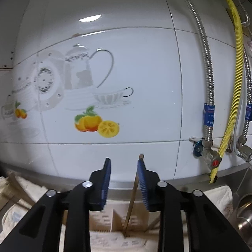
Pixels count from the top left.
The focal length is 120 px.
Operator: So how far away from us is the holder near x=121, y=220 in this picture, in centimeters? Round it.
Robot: About 20 cm
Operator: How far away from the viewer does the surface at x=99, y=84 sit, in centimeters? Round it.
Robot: About 23 cm
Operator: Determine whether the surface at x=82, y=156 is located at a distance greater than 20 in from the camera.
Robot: No
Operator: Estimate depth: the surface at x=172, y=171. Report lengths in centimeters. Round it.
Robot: About 27 cm
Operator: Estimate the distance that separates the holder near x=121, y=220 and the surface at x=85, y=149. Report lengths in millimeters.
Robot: About 181 mm
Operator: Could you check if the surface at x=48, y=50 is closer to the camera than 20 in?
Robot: Yes
